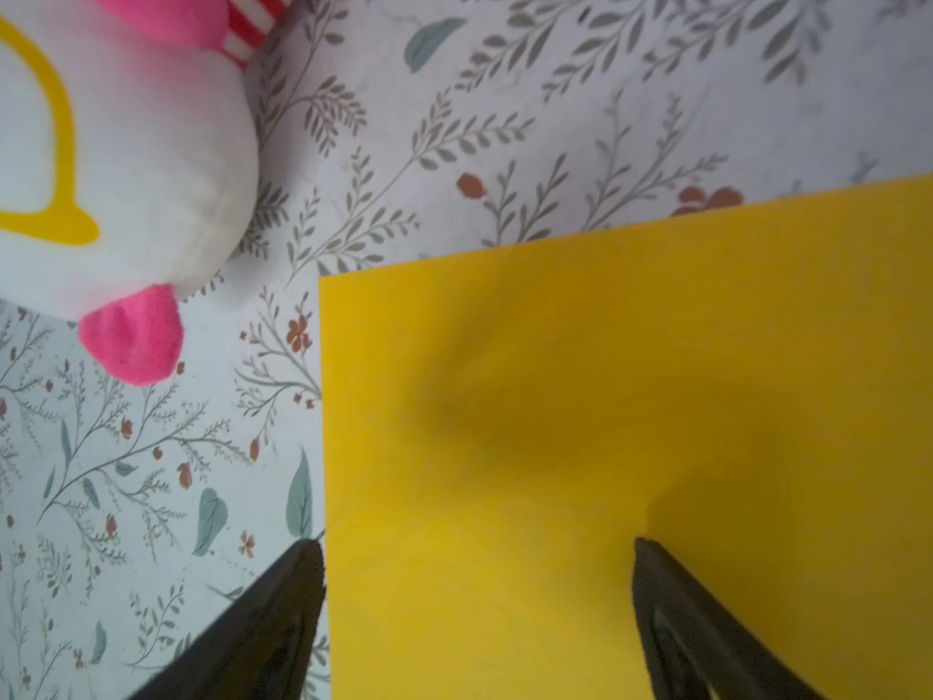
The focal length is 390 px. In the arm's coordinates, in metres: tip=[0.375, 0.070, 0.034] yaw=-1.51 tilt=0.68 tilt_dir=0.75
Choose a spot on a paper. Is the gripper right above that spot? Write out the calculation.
Paper: pixel (755, 385)
Going straight down, the gripper lands at: (508, 529)
Gap right in the image ≈ 0.061 m
Gap up in the image ≈ 0.040 m
Image right, in the arm's axes = (cos(yaw), sin(yaw)) = (cos(-1.51), sin(-1.51)) = (0.061, -0.998)
Image up, in the arm's axes = (-sin(yaw), cos(yaw)) = (0.998, 0.061)
Move = gap right · image right + gap up · image up = 0.061 · (0.061, -0.998) + 0.040 · (0.998, 0.061) = (0.044, -0.058) m
Goal = tip + move = (0.375, 0.070) + (0.044, -0.058) = (0.419, 0.012) m
Distance to move = √(0.044² + (-0.058)²) = 0.073 m
Lined up (within 0.02 m)? 0.073 ≥ 0.02, so no
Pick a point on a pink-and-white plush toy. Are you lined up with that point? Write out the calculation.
Pink-and-white plush toy: pixel (90, 164)
Going straight down, the gripper lands at: (508, 529)
Gap right in the image ≈ -0.087 m
Gap up in the image ≈ 0.092 m
Image right, in the arm's axes = (cos(yaw), sin(yaw)) = (cos(-1.51), sin(-1.51)) = (0.061, -0.998)
Image up, in the arm's axes = (-sin(yaw), cos(yaw)) = (0.998, 0.061)
Move = gap right · image right + gap up · image up = -0.087 · (0.061, -0.998) + 0.092 · (0.998, 0.061) = (0.087, 0.092) m
Goal = tip + move = (0.375, 0.070) + (0.087, 0.092) = (0.462, 0.162) m
Distance to move = √(0.087² + 0.092²) = 0.127 m
Lined up (within 0.02 m)? 0.127 ≥ 0.02, so no
